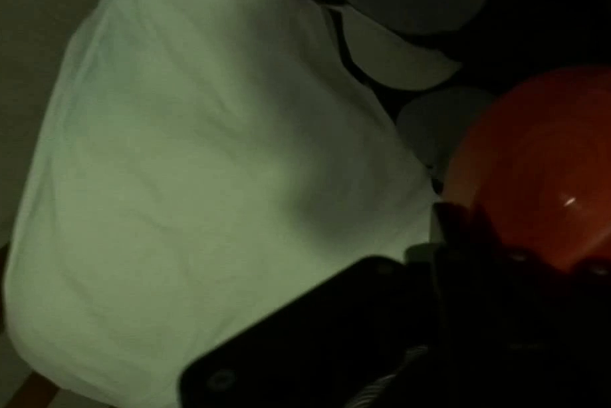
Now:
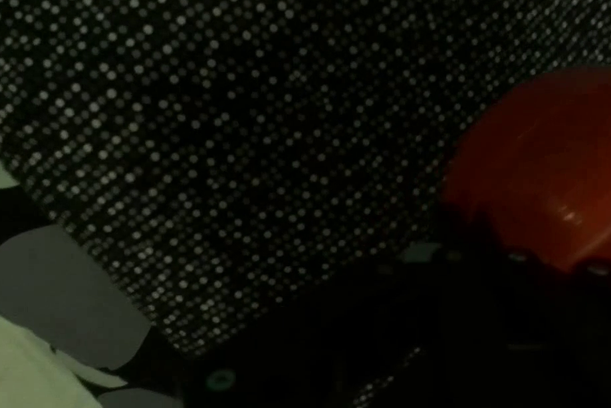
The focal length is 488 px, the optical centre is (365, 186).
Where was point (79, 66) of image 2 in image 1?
out of view
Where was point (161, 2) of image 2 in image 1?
out of view
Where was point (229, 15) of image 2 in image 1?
out of view
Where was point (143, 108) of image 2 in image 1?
out of view
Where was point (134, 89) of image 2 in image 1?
out of view
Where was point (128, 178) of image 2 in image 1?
out of view
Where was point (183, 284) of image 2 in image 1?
out of view
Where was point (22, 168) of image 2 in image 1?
out of view
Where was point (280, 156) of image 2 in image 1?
out of view
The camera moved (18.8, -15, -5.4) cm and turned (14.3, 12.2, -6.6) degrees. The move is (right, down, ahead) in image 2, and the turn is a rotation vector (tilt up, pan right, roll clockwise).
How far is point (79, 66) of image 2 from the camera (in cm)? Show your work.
Match in image 1: out of view, so can't triangulate
Estimated depth ≈ 26.9 cm
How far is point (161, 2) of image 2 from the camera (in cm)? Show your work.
Match in image 1: out of view, so can't triangulate
Estimated depth ≈ 27.0 cm
